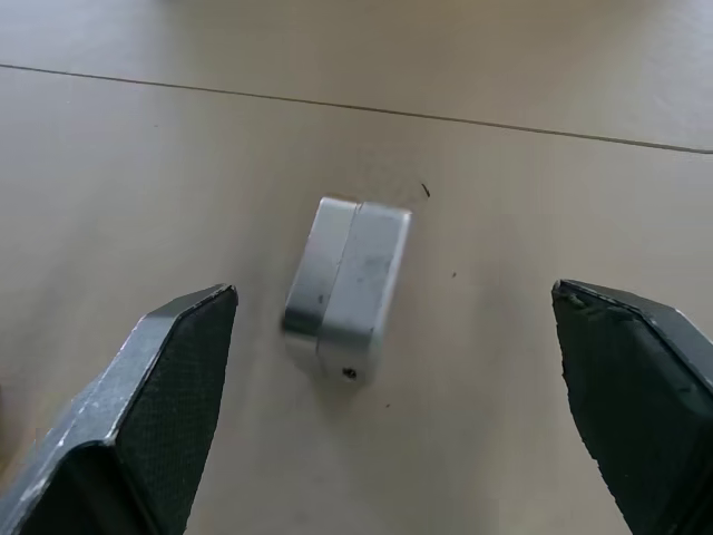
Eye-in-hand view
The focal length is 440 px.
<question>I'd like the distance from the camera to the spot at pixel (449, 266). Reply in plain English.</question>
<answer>In camera coordinates, the spot at pixel (449, 266) has a depth of 13.3 cm.</answer>
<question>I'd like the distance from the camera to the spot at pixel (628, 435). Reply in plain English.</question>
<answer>In camera coordinates, the spot at pixel (628, 435) has a depth of 7.0 cm.</answer>
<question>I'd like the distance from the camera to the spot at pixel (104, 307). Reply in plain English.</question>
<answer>In camera coordinates, the spot at pixel (104, 307) has a depth of 13.4 cm.</answer>
